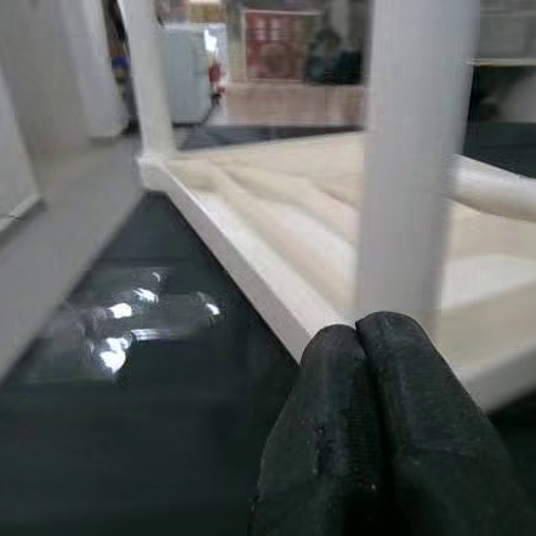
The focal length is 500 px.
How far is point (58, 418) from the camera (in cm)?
23.8
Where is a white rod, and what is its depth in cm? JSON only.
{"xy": [423, 46], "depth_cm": 15.3}
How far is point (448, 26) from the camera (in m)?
0.151
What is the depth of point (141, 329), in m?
0.302
